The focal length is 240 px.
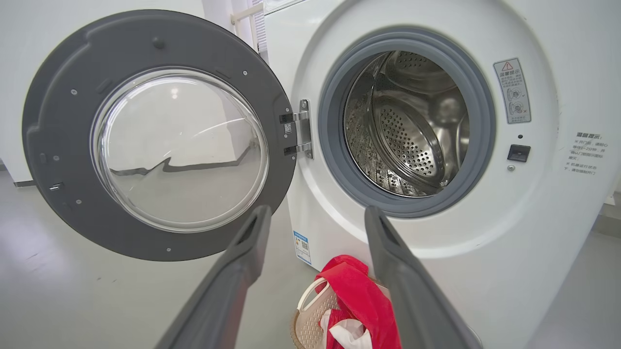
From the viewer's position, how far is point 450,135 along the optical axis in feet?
2.25

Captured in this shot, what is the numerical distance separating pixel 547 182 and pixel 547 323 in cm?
23.6

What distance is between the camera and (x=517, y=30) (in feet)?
0.87

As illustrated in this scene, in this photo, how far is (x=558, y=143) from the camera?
0.881 ft

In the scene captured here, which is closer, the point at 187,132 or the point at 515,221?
the point at 515,221

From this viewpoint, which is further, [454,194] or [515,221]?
[454,194]

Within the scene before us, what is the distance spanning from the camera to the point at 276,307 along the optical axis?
0.69m

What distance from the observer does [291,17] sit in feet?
1.55

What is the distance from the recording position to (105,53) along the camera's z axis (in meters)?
0.35

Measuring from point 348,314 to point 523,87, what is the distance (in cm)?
51.8

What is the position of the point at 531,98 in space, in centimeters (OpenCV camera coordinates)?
(27.8, -12.0, 28.4)

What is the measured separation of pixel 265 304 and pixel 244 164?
441mm

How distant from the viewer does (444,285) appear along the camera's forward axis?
0.45 m

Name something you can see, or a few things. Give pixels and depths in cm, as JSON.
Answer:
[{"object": "white washing machine", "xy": [543, 233], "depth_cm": 31.1}, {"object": "cream basket", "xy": [306, 324], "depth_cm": 52.1}]

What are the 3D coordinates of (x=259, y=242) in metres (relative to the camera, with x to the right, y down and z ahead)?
(-0.019, 0.019, 0.091)

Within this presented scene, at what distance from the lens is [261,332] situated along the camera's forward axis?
62.1 cm

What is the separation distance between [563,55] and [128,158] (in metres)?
0.60

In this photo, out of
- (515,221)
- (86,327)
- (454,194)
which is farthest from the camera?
(86,327)
